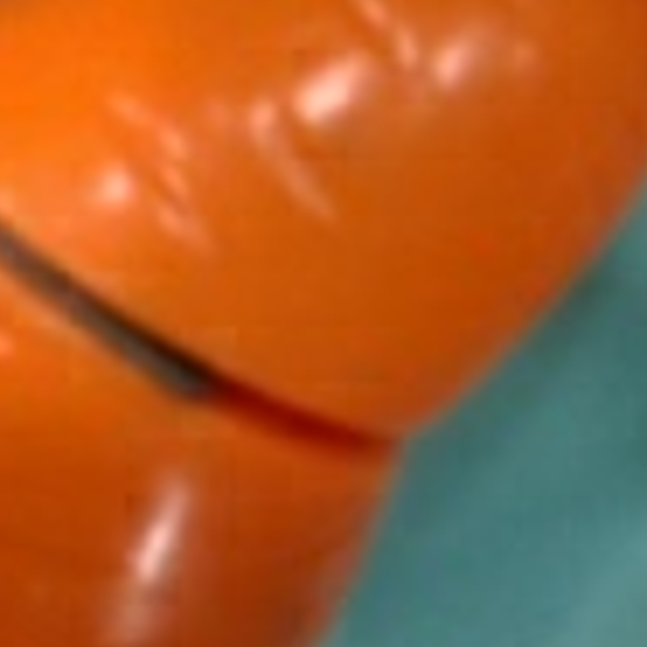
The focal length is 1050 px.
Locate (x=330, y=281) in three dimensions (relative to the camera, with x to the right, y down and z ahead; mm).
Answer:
(0, -2, 51)

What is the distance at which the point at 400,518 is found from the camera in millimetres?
94

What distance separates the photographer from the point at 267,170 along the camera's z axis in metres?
0.049

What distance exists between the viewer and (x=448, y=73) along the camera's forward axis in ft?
0.163

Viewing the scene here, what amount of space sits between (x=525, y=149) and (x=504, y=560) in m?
0.055

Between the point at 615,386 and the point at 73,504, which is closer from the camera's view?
the point at 73,504

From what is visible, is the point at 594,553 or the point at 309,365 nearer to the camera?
the point at 309,365

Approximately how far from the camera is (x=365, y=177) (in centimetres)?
5.0

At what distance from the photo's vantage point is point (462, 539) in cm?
9.6

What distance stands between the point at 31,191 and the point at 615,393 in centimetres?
5.9

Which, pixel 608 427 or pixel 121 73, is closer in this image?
pixel 121 73

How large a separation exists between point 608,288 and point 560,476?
0.060 ft

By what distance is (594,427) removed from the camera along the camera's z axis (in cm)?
9.3

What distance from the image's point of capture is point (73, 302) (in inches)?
2.00

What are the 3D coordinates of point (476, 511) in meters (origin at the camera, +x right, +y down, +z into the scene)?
(0.014, 0.017, 0.095)

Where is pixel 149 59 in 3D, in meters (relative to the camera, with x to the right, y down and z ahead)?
(-0.008, -0.012, 0.050)

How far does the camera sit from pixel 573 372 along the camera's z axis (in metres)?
0.091

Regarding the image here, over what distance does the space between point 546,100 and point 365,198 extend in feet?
0.034

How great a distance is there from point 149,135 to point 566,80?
0.80 inches

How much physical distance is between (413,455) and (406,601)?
0.051ft

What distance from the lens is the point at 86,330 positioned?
0.166ft
